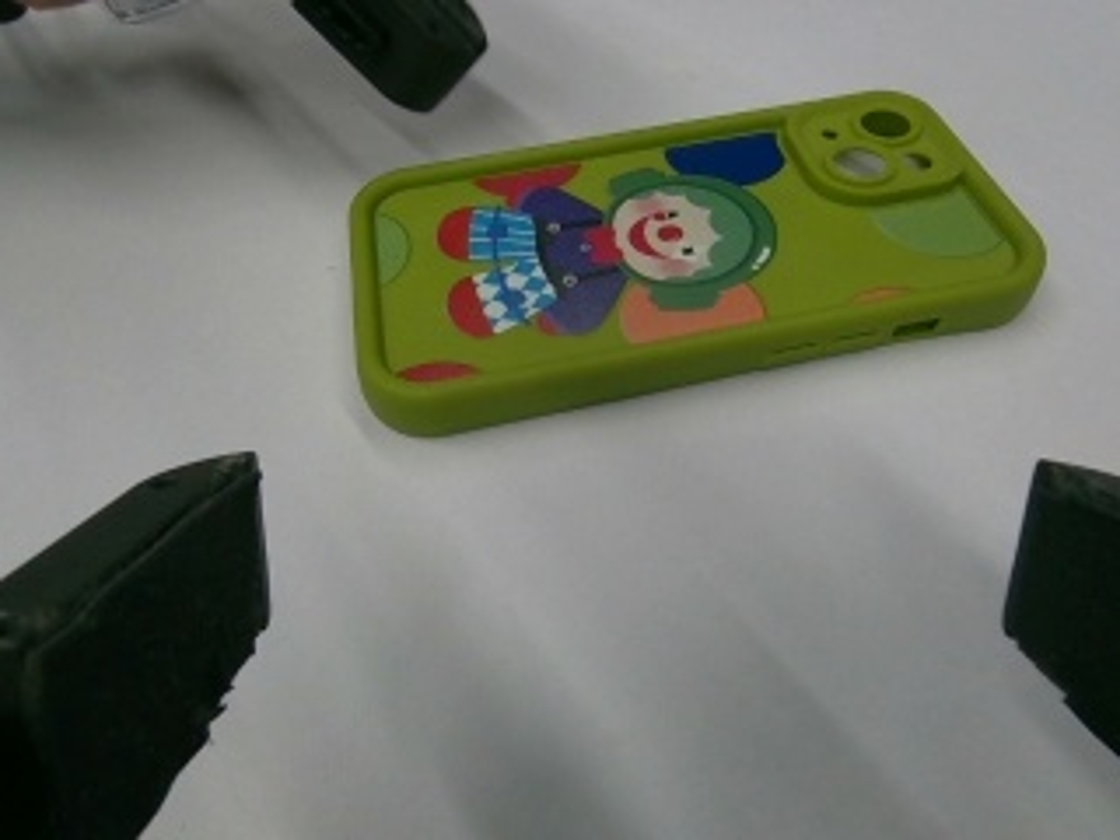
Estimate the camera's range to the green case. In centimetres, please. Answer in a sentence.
The distance from the camera to the green case comes out to 17.0 cm.
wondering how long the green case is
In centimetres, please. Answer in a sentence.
The overall length of the green case works out to 14.8 cm.
